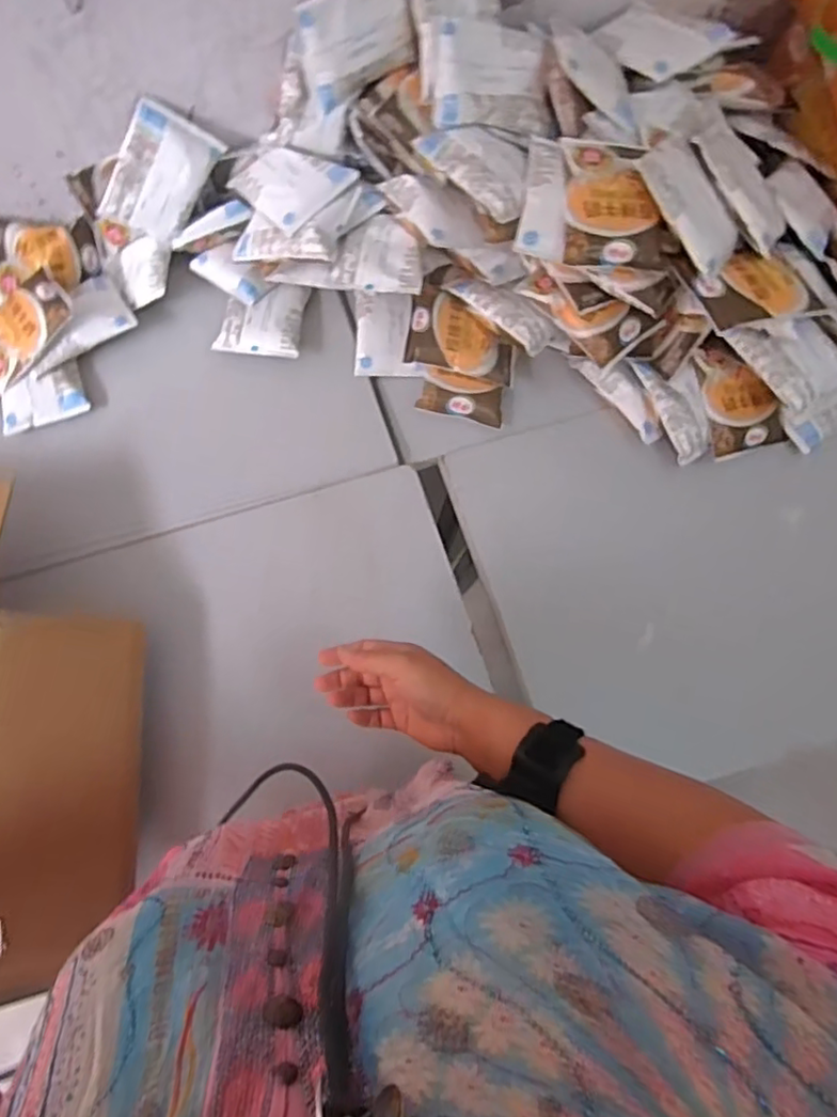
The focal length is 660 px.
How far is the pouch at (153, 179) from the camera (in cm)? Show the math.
Edge pixels: (193, 121), (128, 240)
True size ≈ 14.9 cm
Size in the image = √((193 − 128)² + (240 − 121)²) = 136 px
Distance = focal length × true size ÷ size in the image = 660 × 14.9 ÷ 136 = 72.3 cm
